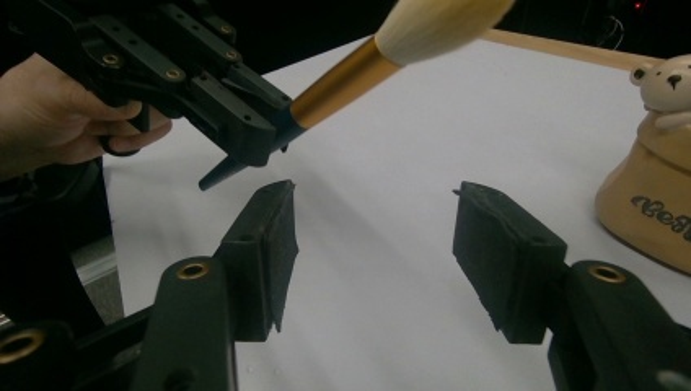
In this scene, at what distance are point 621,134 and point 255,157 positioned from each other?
297 millimetres

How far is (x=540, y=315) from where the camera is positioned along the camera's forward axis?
7.4 centimetres

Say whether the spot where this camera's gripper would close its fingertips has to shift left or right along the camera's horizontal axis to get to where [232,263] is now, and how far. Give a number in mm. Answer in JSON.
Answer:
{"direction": "left", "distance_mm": 29}

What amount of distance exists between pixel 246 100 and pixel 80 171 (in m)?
0.24

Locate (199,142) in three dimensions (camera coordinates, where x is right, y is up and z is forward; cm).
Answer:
(-15.5, 5.6, 37.7)

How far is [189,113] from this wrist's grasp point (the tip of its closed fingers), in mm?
90

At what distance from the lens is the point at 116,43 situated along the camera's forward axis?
0.14m

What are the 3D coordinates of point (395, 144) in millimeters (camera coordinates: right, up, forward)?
(46, 46, 323)

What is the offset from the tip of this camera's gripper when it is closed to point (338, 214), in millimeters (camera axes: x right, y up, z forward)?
(-14, -7, 148)

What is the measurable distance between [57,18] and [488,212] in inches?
6.74

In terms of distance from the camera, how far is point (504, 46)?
462 millimetres

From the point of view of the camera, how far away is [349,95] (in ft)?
0.41

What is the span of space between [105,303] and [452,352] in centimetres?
146.7

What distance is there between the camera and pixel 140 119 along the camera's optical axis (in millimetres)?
189

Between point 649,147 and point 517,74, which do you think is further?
point 517,74

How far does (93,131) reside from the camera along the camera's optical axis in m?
0.20

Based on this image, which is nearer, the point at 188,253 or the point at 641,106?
the point at 188,253

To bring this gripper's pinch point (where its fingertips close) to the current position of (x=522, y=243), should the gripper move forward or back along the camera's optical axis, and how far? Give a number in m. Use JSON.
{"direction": "back", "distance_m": 0.040}

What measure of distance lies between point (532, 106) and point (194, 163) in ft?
1.08

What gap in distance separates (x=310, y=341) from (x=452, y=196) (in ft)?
0.47

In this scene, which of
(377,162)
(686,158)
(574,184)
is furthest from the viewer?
(377,162)

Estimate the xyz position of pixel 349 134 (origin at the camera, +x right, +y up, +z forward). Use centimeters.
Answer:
(0.5, 6.0, 34.8)

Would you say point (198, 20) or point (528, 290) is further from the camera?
point (198, 20)

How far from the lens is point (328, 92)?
12.5 centimetres

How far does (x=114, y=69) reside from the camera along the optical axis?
13.5cm

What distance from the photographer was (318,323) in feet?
0.64

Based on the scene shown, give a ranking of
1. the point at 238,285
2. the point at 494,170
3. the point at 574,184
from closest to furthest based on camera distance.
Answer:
the point at 238,285 < the point at 574,184 < the point at 494,170
